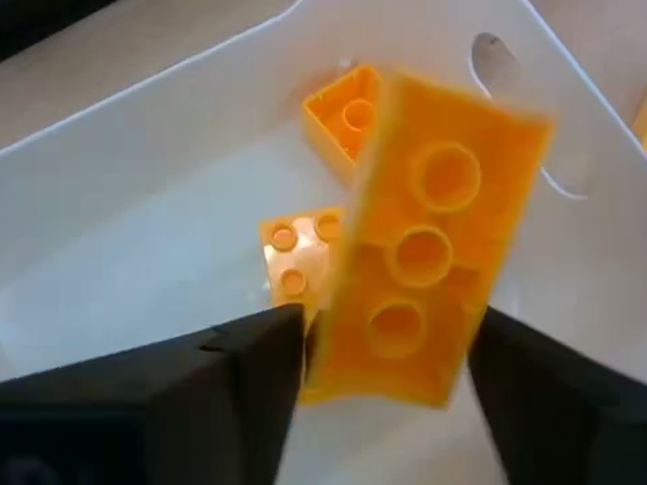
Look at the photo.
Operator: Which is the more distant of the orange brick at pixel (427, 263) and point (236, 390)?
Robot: The orange brick at pixel (427, 263)
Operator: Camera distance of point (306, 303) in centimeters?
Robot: 14.7 centimetres
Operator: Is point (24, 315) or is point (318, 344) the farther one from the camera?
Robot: Point (24, 315)
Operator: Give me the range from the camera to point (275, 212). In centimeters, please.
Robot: 17.9 centimetres
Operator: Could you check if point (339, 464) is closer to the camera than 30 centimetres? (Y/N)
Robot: Y
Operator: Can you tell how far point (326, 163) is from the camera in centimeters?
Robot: 18.4 centimetres
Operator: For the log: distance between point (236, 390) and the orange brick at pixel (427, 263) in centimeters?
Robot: 4.3 centimetres
